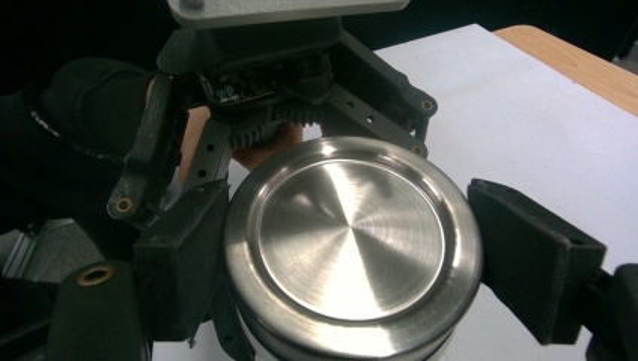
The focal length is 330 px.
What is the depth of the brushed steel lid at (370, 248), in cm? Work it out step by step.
Real span ≈ 6.4 cm
Edges: (224, 248), (480, 248)
Span in pixels = 480 − 224 = 256 px
Distance from the camera = focal length × real span ÷ span in pixels = 330 × 6.4 ÷ 256 = 8.2 cm
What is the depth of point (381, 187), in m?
0.09
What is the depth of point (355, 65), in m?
0.17
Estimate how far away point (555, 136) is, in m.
0.34
